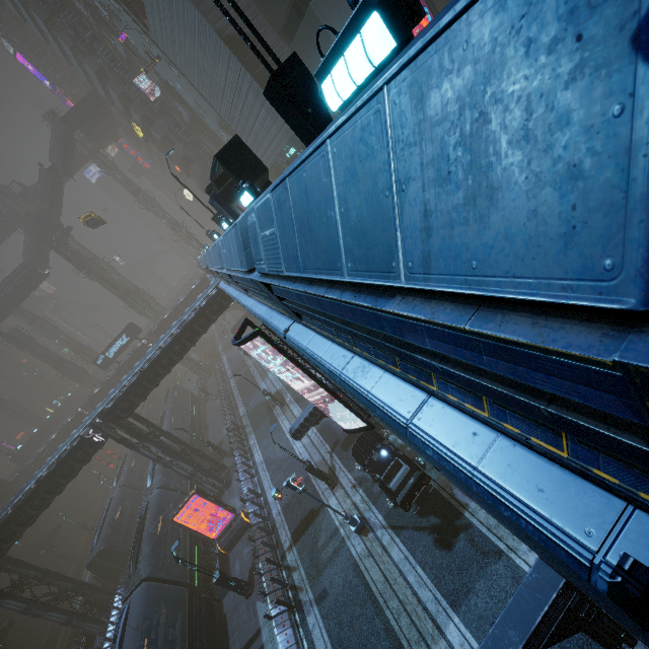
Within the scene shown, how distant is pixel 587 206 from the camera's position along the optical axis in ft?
2.68

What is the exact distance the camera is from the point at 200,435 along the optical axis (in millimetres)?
38812

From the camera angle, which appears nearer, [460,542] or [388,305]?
[388,305]

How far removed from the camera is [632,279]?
766 millimetres

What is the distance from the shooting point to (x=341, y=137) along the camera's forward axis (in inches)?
73.1

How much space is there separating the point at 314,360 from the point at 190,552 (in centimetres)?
2398

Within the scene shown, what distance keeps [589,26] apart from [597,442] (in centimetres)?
141

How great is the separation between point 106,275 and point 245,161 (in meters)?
55.9

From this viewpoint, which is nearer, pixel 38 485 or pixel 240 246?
pixel 240 246

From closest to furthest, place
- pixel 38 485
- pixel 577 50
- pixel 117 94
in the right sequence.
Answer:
pixel 577 50
pixel 38 485
pixel 117 94

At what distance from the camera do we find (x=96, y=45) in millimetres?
33875

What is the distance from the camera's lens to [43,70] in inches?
2323

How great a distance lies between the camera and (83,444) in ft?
75.3

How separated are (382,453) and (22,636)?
4504 centimetres

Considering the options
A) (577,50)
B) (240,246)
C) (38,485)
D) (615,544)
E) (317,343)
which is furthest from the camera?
(38,485)

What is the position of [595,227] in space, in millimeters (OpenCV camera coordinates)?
(678, -242, 811)

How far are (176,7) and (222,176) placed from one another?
15139 mm

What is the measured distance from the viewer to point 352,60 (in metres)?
2.67

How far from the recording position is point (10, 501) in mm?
23891

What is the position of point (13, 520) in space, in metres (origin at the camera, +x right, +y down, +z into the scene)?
(-21.12, 13.33, 22.05)

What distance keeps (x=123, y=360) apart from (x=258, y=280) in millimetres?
52379

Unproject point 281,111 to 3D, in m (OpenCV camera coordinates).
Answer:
(-0.71, -3.50, 5.32)

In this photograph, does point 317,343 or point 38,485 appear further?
point 38,485
